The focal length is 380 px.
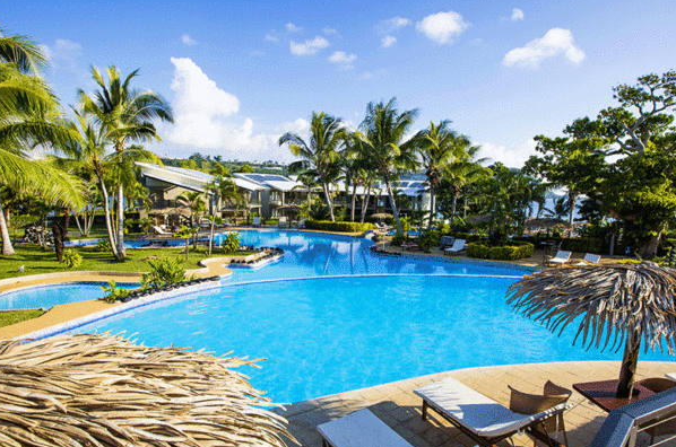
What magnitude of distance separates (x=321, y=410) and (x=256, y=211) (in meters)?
34.6

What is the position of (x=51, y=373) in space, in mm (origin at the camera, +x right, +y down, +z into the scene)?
(-1329, 707, 1849)

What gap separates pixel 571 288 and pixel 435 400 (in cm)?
194

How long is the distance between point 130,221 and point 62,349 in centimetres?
2686

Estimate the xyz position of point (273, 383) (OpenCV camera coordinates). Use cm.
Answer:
(-115, 291, 679)

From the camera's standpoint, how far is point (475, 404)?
3829mm

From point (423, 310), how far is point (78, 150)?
44.1ft

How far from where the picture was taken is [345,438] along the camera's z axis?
3.38m

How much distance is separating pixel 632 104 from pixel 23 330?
24.8 m

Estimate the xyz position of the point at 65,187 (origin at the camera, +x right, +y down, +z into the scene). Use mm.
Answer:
(-6334, -800, 9485)

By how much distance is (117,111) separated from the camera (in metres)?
15.5

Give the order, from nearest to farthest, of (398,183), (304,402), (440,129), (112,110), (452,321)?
1. (304,402)
2. (452,321)
3. (112,110)
4. (440,129)
5. (398,183)

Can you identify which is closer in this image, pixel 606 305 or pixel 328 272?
pixel 606 305

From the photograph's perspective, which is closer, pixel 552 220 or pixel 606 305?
pixel 606 305

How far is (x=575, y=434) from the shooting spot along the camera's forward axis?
3942mm

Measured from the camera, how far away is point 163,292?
1131 centimetres

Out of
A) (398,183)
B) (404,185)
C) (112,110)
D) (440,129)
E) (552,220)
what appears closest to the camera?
(112,110)

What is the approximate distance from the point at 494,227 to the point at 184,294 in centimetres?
1516

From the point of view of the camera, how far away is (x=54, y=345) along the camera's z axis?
2.39 metres

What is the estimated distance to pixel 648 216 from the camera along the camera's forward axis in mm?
17183

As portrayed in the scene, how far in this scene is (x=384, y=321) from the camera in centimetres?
1002

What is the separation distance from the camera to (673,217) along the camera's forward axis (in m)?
16.5

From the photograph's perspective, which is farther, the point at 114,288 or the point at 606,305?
the point at 114,288
